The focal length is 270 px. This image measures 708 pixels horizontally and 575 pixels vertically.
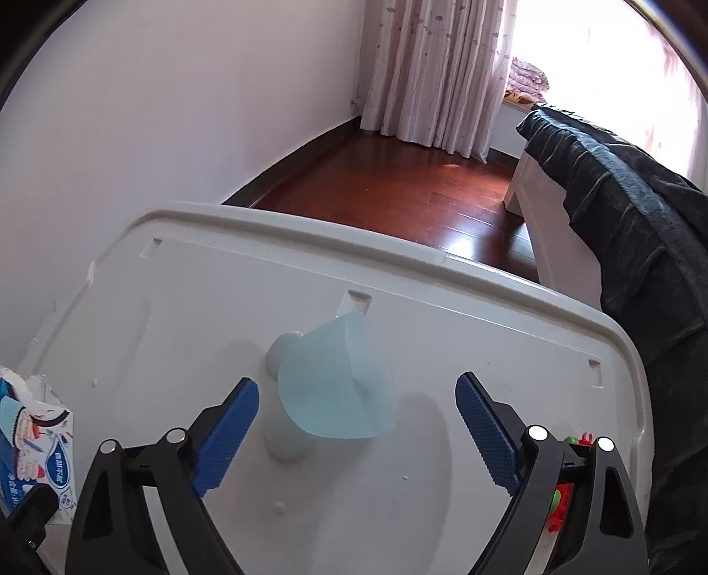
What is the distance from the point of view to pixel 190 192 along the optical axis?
589mm

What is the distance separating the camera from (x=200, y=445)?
65 mm

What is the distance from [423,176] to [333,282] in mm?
1161

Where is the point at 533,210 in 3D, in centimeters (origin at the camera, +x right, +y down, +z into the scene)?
(58.6, -32.2, 72.4)

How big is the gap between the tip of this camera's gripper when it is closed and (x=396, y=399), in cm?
4.0

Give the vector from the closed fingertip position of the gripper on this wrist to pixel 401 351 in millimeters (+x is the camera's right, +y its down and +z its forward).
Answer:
(28, -7, 47)

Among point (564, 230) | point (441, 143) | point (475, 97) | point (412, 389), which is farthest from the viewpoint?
point (441, 143)

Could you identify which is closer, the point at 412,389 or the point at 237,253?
the point at 412,389

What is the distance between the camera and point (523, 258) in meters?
0.85

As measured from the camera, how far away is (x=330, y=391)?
11.2 centimetres

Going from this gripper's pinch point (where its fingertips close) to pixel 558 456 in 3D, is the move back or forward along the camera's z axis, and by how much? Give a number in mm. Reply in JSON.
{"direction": "back", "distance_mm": 76}

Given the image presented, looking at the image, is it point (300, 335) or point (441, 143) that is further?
point (441, 143)

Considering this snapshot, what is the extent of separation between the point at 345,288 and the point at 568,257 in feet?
1.86

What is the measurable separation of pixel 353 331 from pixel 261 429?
0.270 feet

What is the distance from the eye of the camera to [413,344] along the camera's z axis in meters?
0.18

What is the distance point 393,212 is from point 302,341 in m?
0.89

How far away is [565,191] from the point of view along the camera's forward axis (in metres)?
0.50

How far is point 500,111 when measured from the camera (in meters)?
1.16

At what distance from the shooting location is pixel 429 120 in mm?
1275

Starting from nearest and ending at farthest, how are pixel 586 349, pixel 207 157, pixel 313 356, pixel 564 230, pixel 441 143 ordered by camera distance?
pixel 313 356
pixel 586 349
pixel 564 230
pixel 207 157
pixel 441 143

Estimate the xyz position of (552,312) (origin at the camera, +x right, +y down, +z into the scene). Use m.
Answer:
(0.179, 0.004, 0.203)

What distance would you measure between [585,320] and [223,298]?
0.33 m

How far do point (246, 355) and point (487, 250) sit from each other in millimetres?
892

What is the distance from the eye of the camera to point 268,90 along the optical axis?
0.67 metres

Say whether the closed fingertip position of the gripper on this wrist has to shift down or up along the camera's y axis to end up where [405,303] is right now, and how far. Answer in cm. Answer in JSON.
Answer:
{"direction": "up", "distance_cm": 4.0}

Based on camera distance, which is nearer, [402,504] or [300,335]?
[402,504]

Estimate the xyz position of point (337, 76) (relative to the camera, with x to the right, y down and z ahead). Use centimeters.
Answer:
(-10.0, -118.8, 102.3)
